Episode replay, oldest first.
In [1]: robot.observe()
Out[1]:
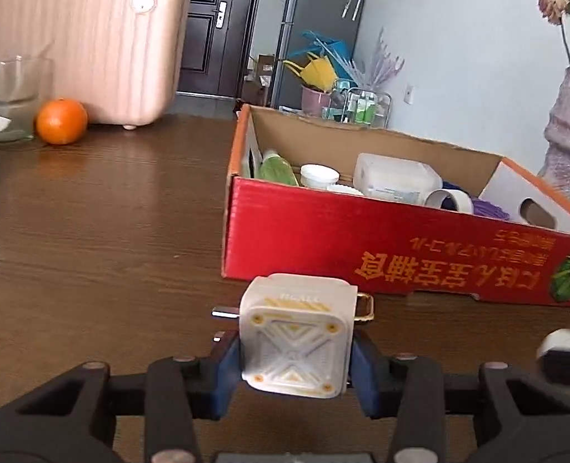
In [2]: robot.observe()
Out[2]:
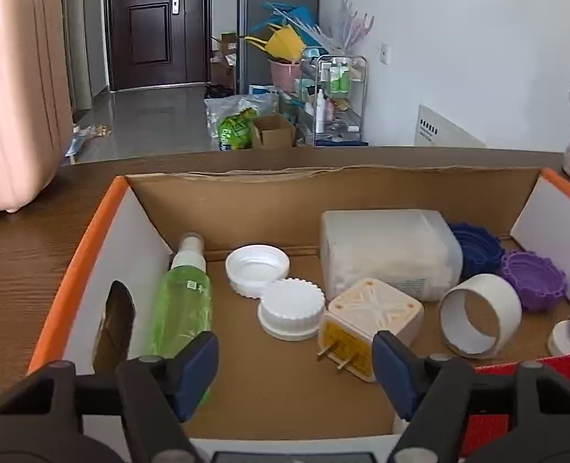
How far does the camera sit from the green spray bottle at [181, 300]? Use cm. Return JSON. {"result_cm": 21.9}
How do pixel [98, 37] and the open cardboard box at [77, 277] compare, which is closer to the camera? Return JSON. {"result": "open cardboard box at [77, 277]"}
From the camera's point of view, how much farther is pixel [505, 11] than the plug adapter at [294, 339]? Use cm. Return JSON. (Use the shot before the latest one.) {"result_cm": 97.4}
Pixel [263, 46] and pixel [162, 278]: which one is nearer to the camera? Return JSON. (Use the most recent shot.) {"result": "pixel [162, 278]"}
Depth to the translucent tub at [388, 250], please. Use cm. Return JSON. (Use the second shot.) {"result_cm": 24.3}
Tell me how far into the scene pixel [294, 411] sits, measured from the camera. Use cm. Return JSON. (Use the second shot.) {"result_cm": 18.8}
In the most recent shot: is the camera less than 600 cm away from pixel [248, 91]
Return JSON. {"result": true}
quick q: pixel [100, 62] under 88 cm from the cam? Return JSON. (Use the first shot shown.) {"result": true}
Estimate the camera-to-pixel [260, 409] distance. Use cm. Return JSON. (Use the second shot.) {"result_cm": 18.8}
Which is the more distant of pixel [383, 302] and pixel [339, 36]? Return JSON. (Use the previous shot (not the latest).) {"result": "pixel [339, 36]"}
